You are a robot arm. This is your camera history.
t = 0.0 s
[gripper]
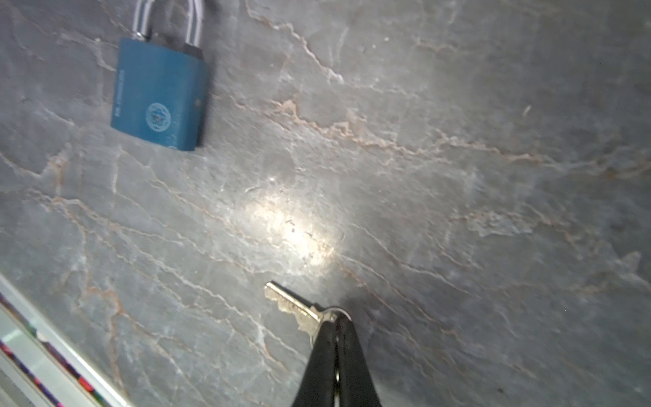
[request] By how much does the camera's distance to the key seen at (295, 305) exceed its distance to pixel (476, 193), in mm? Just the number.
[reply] 25
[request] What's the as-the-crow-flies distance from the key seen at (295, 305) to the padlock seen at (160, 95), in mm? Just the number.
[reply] 96
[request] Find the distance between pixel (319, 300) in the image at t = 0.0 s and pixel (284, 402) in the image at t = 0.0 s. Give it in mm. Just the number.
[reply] 46
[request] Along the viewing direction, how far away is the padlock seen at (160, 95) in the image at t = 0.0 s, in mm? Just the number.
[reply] 97
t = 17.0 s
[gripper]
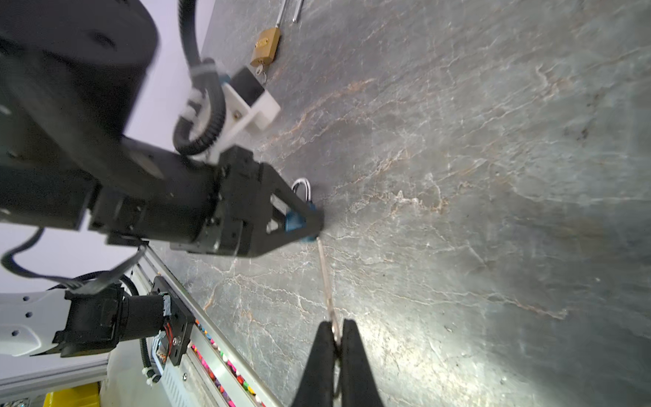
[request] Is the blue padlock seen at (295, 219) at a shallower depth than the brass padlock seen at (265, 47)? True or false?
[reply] True
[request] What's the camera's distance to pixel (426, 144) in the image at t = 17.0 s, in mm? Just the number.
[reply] 186
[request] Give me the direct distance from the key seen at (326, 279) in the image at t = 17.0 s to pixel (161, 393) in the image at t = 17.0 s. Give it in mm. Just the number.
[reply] 391
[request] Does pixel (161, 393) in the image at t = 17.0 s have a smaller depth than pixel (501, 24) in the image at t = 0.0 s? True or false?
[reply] False
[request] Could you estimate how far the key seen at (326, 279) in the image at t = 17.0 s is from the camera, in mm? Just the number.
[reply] 223
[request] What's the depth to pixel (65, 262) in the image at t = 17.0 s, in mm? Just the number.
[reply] 590
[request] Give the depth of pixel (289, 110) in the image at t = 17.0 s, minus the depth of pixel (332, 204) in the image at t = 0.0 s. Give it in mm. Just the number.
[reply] 222
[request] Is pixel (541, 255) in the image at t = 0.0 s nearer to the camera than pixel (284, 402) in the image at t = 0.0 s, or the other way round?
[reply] pixel (284, 402) in the image at t = 0.0 s
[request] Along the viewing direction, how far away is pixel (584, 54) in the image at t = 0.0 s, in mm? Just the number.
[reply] 72
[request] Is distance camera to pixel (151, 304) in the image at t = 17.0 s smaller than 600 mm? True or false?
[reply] True
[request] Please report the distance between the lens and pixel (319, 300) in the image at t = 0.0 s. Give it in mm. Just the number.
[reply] 107
